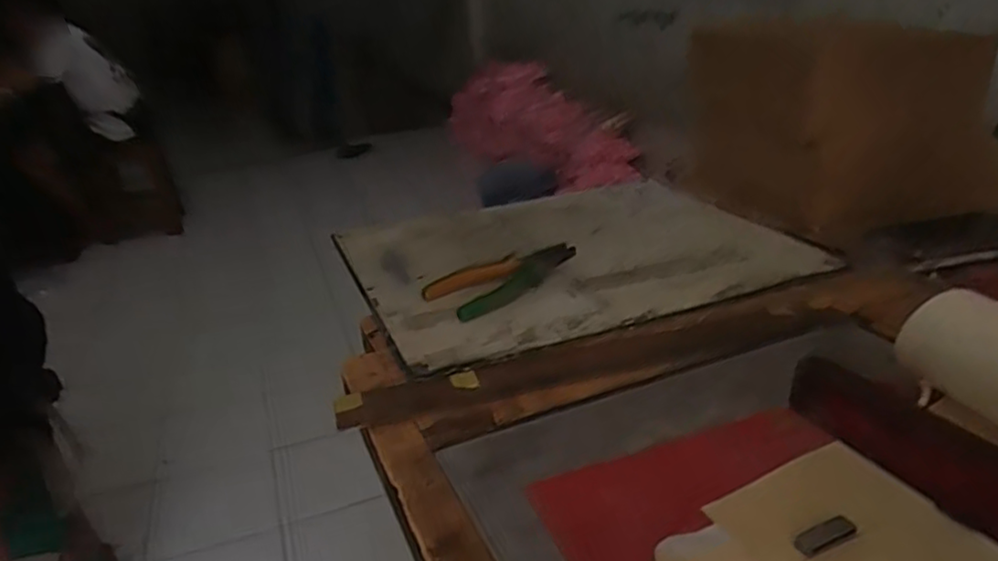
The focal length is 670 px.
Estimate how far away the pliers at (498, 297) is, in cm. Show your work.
Opposite edges: (427, 301), (576, 247)
Physical size across the line of sight ≈ 16.3 cm
Size in pixels = √((576 − 427)² + (301 − 247)²) = 158 px
Depth = focal length × physical size ÷ size in pixels = 670 × 16.3 ÷ 158 = 69.1 cm
